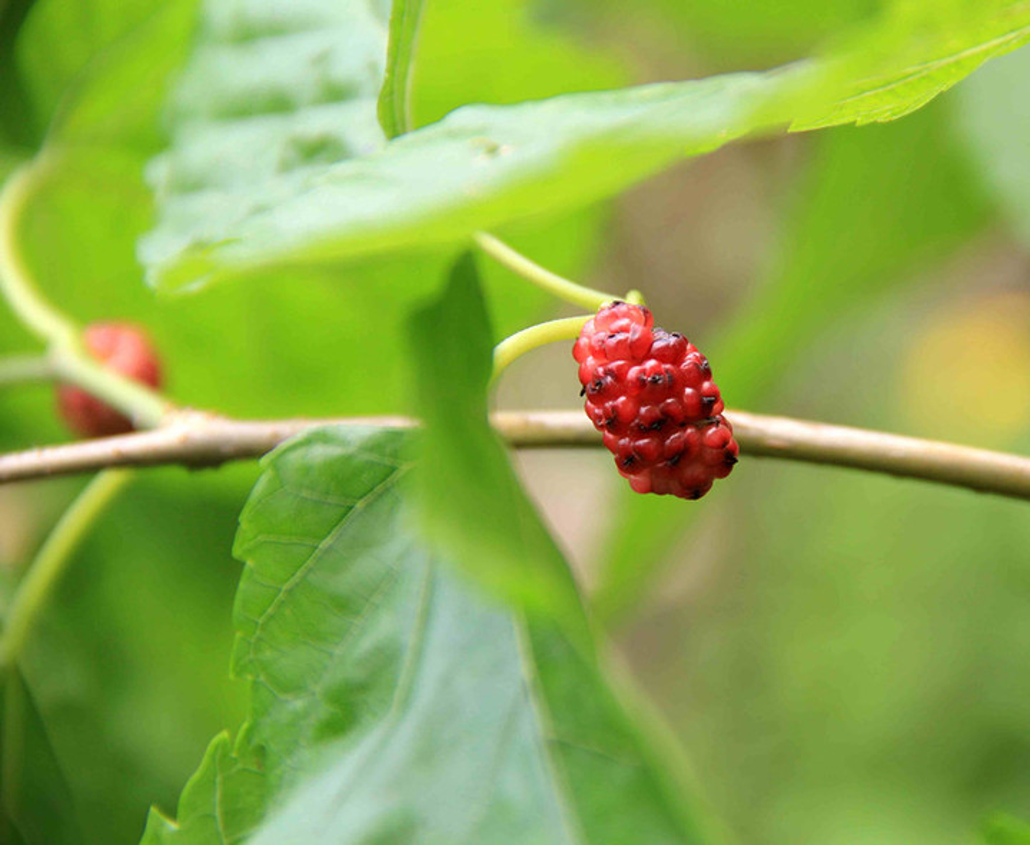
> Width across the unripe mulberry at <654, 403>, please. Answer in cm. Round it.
About 1 cm across.
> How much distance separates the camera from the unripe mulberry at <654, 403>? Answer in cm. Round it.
Approximately 12 cm.
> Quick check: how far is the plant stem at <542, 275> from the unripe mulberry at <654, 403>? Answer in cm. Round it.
It's about 2 cm.
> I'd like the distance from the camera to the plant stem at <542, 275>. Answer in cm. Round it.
Approximately 14 cm.
